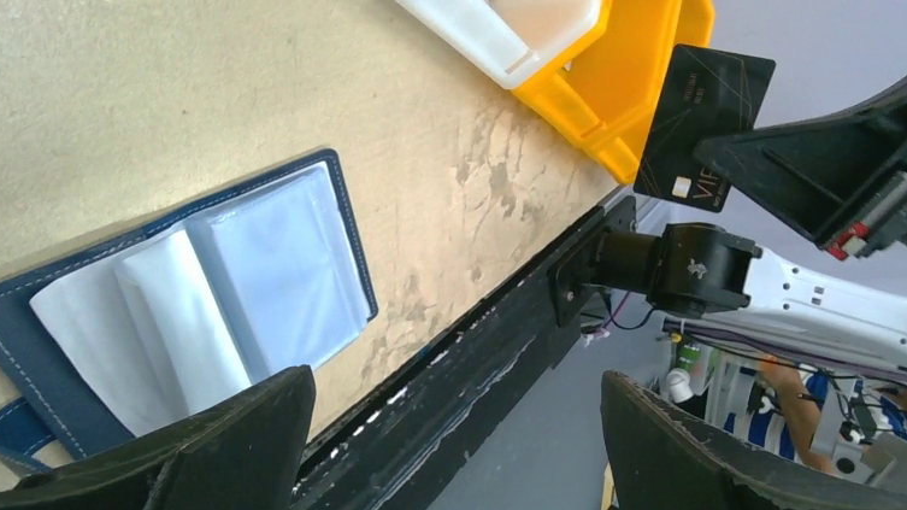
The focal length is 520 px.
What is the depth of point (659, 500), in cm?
9.9
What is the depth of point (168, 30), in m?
0.197
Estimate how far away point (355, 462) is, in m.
0.331
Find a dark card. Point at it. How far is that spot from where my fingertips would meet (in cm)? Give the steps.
Where the fingertips would meet: at (454, 379), depth ≈ 14.8 cm
Dark card: at (717, 81), depth ≈ 28.5 cm
Forward = object depth - fingertip depth = 28.5 - 14.8 = 13.7 cm
Right of the fingertips ≈ 13.8 cm
Down from the fingertips ≈ -14.2 cm
Total distance = √(forward² + right² + down²) = √(13.7² + 13.8² + (-14.2)²) = 24.1 cm
